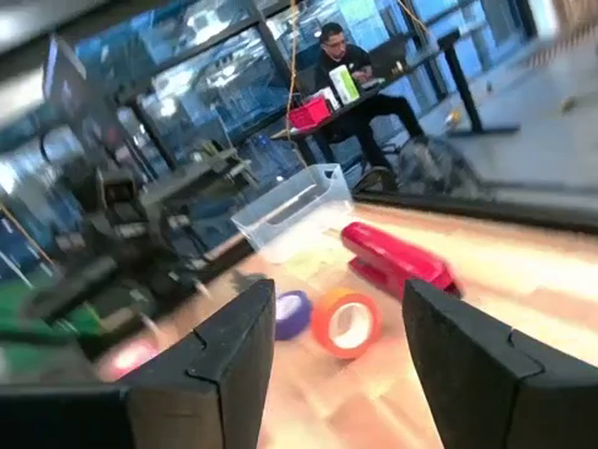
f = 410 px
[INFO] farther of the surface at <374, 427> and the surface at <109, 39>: the surface at <109, 39>
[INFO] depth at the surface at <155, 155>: 1.89 m
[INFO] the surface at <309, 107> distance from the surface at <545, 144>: 1.59 m
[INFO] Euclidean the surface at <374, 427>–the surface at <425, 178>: 1.81 m
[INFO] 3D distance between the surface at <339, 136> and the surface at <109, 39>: 2.40 m
